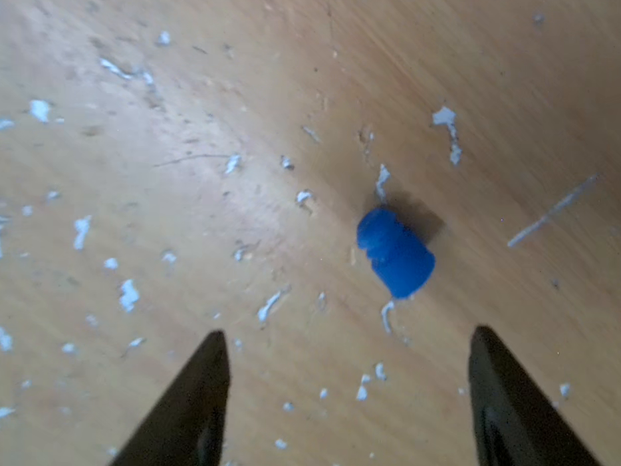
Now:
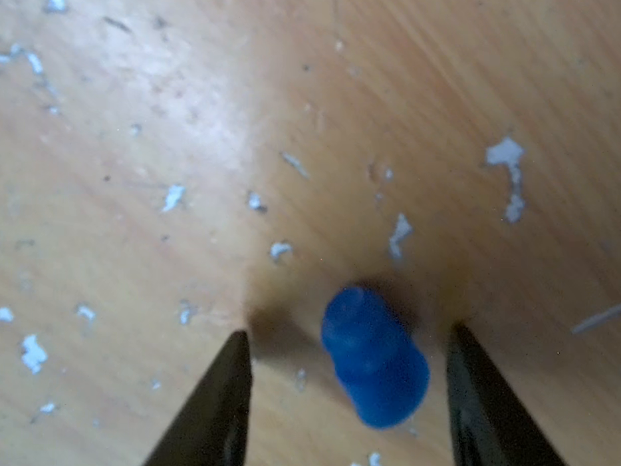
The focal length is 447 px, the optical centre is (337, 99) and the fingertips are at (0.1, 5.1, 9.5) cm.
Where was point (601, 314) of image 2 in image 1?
[525, 230]
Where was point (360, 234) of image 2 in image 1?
[356, 181]
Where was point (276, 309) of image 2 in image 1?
[301, 244]
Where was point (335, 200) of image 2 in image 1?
[338, 157]
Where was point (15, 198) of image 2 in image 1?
[128, 172]
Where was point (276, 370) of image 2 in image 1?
[302, 295]
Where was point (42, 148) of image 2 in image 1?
[148, 135]
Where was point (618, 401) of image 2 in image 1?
[551, 302]
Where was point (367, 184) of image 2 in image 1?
[358, 144]
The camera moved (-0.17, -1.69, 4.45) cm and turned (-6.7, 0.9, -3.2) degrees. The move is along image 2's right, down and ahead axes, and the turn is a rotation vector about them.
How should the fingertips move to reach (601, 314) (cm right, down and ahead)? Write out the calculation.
In image 1: (525, 230)
Lens distortion: small
Corrected for the turn = (525, 230) rotated by (6.7, -0.9, 3.2) degrees = (506, 184)
Disparity in y = 184 - 314 = -130 px
Pixels from centre = 184 - 99 = 85 px
Depth = (focal length × move down - pixels from centre × move ahead) / disparity = (447 × (-1.69) - 85 × 4.45) / (-130) = (-755.43 - 378.25) / (-130) = -1133.68 / (-130) = 8.7 cm
Right of the camera ≈ 5.1 cm
Down from the camera ≈ 3.9 cm
From the fingertips = (right, down, depth) - fingertips = (5.1, 3.9, 8.7) - (0.1, 5.1, 9.5) = (5.0, -1.2, -0.8) cm
Is that point where the fingertips would close? no
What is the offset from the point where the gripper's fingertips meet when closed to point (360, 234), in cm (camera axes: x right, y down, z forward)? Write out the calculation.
In image 1: (356, 181)
Lens distortion: small
Corrected for the turn = (356, 181) rotated by (6.7, -0.9, 3.2) degrees = (346, 129)
Disparity in y = 129 - 234 = -105 px
Pixels from centre = 129 - 99 = 30 px
Depth = (focal length × move down - pixels from centre × move ahead) / disparity = (447 × (-1.69) - 30 × 4.45) / (-105) = (-755.43 - 133.5) / (-105) = -888.93 / (-105) = 8.5 cm
Right of the camera ≈ 0.4 cm
Down from the camera ≈ 2.4 cm
From the fingertips = (right, down, depth) - fingertips = (0.4, 2.4, 8.5) - (0.1, 5.1, 9.5) = (0.3, -2.7, -1.0) cm
Is that point where the fingertips would close? no
